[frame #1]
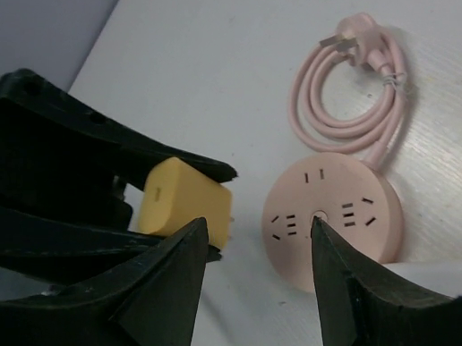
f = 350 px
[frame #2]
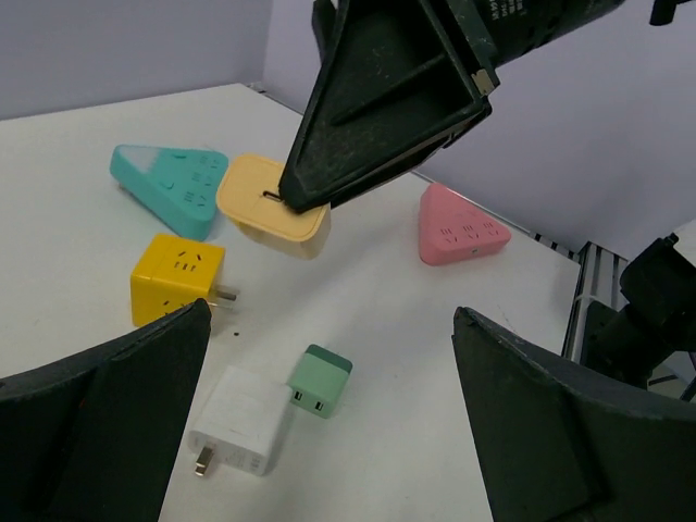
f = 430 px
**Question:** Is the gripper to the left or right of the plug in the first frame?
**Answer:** left

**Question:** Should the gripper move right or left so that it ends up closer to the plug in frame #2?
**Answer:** left

